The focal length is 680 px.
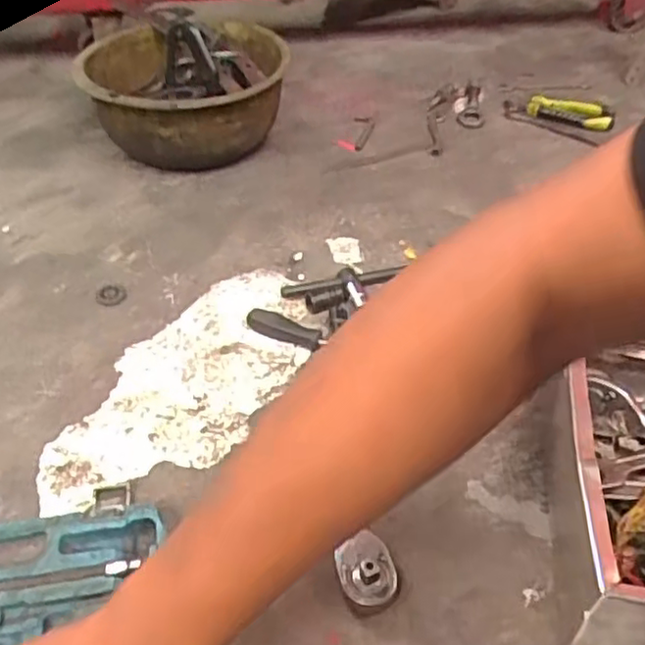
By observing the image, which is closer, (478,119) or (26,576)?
(26,576)

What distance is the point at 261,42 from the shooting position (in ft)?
3.359

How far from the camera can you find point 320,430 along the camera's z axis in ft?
0.959

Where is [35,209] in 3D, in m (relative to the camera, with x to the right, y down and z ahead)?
(-0.385, -0.152, 0.906)

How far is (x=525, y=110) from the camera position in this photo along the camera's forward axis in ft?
3.781

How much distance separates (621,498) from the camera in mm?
558

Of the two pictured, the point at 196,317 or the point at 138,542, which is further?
the point at 196,317

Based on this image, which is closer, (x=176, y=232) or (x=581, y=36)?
(x=176, y=232)

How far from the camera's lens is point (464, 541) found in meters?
0.566

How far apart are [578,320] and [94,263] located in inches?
26.77

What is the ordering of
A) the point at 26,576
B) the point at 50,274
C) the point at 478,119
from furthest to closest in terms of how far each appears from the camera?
1. the point at 478,119
2. the point at 50,274
3. the point at 26,576

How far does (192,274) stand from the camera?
808 mm

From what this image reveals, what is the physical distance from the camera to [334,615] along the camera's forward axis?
20.29 inches

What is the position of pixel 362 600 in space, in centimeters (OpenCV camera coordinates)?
(3.0, 20.8, 51.5)

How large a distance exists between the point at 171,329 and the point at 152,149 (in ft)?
1.047

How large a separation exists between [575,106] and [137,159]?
70.9cm

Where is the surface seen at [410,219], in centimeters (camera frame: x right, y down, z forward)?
(11.5, -13.6, 90.0)

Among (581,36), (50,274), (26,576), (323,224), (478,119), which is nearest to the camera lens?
(26,576)

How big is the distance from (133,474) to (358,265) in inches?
14.45

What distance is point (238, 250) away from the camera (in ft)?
2.762

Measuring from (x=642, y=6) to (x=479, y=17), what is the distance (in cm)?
38.3

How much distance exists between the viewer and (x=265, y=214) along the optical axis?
2.989 feet

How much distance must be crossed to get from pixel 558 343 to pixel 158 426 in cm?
47.2
